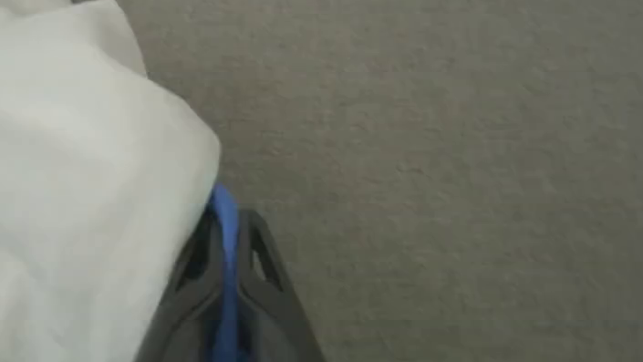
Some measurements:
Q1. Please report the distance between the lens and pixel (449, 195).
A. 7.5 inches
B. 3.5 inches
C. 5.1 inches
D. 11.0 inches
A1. A

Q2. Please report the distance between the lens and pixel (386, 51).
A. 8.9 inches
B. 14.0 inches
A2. A

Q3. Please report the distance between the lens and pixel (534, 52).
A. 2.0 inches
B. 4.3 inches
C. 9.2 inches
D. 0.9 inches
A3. C

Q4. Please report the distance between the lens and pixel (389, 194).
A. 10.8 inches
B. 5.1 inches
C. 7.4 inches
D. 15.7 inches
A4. C

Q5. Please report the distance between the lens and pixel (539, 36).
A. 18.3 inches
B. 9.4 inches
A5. B

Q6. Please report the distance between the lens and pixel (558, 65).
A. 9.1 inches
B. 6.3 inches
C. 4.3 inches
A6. A

